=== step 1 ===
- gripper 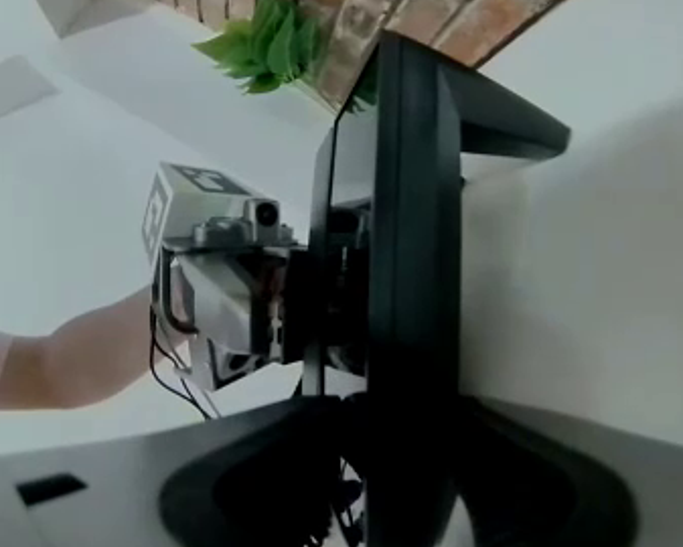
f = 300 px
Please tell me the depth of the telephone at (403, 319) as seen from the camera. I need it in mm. 83mm
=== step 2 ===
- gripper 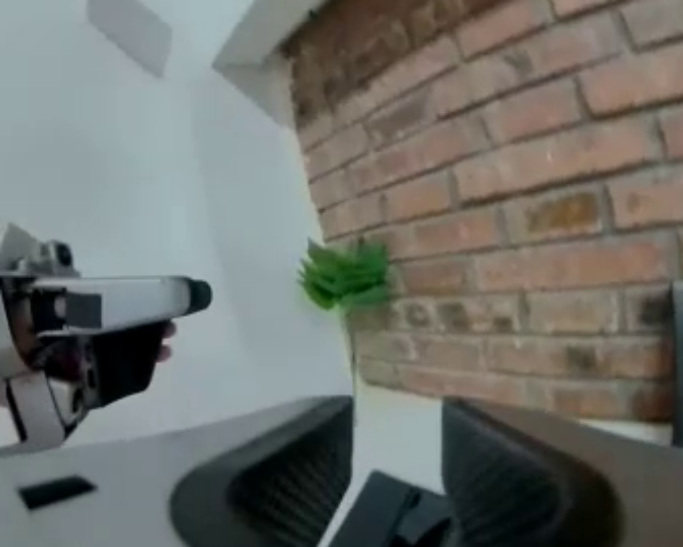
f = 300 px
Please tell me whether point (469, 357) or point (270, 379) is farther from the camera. Point (270, 379)
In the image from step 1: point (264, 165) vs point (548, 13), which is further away Point (264, 165)
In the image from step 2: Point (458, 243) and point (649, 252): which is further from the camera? Point (458, 243)
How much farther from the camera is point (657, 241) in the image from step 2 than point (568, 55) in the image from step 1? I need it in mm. 46mm
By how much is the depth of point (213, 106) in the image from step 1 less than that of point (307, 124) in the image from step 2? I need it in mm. 95mm
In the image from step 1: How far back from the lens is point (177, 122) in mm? 445mm
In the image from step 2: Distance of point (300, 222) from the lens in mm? 576mm
